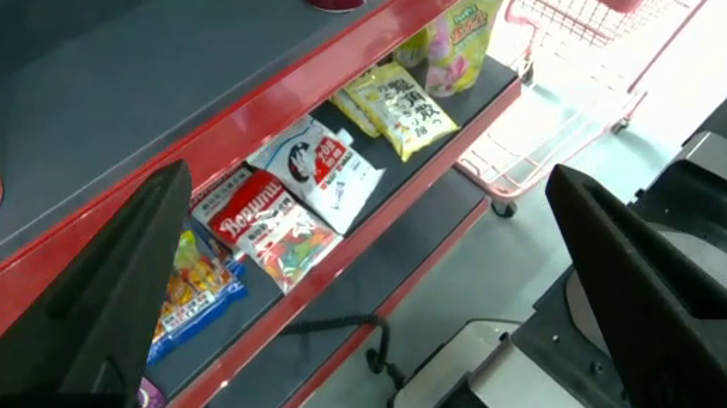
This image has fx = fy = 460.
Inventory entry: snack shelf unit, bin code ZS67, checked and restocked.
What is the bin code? The bin code is ZS67.
The cart at (592, 23) vs point (112, 104): is the first one nearer the camera? No
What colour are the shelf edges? Red
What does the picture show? A robot gripper's view of packaged snacks on a dark shelf with red edges, with a wire cart on the floor nearby.
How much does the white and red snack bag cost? Can't tell from the photo
